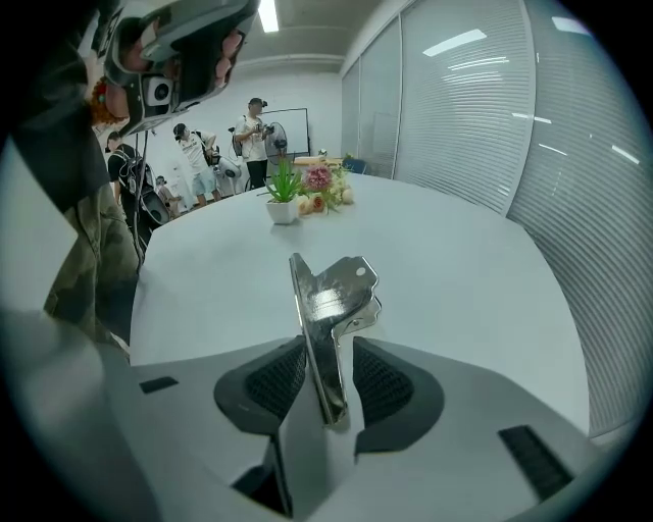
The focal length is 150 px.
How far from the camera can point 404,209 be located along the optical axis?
0.35m

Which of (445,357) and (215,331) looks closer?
(445,357)

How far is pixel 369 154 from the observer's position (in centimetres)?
171.3

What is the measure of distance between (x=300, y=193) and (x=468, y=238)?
363 mm

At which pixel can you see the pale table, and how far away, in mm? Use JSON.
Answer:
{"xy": [469, 265], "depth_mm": 182}

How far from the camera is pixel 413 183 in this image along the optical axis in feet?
3.61

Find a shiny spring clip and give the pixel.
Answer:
(333,291)

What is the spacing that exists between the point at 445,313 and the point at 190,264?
1.127 feet

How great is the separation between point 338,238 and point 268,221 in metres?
0.16

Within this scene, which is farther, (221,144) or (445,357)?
(221,144)

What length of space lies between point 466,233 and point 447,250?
0.12 m

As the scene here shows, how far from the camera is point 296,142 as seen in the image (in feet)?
8.38

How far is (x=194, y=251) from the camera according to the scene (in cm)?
22.4

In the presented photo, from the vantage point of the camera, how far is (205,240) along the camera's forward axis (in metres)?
0.25

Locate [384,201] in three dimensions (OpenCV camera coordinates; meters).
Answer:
(0.151, -0.174, 0.394)

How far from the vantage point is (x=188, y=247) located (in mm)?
237

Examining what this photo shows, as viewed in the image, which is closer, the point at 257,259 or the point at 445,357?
the point at 445,357

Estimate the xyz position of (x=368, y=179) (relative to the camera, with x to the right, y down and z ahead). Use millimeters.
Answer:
(185, -394, 655)

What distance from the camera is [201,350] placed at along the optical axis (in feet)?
0.34
